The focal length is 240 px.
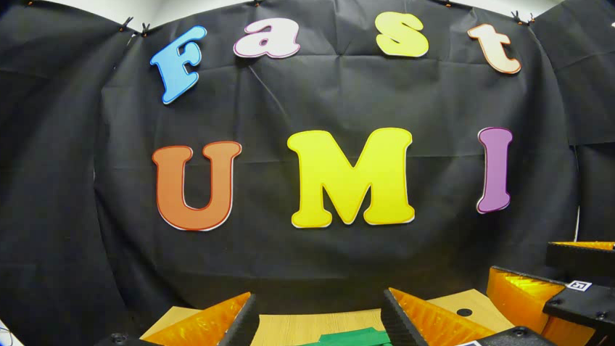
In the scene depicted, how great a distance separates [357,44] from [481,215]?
2.298 ft

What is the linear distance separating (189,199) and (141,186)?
0.183 metres

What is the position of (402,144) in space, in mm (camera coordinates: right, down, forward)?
(252, -90, 579)

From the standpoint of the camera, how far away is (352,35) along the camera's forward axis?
1.922ft

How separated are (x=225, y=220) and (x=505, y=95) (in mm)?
1016

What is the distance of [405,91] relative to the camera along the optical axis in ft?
1.914

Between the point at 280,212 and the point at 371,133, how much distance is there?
33.6 cm

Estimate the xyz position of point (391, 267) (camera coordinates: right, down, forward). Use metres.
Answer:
(0.243, 0.308, 0.589)

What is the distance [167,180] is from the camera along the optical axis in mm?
595

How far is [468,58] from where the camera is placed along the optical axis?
0.571 m

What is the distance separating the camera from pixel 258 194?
590mm

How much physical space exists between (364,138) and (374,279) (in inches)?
17.96

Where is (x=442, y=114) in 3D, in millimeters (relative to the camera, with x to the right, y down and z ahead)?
(388, -203, 582)

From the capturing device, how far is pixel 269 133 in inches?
23.30

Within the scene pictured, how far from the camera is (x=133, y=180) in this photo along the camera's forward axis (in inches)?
22.78

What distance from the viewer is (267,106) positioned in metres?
0.594

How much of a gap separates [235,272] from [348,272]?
0.326 metres

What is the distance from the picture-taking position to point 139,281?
1.822 feet
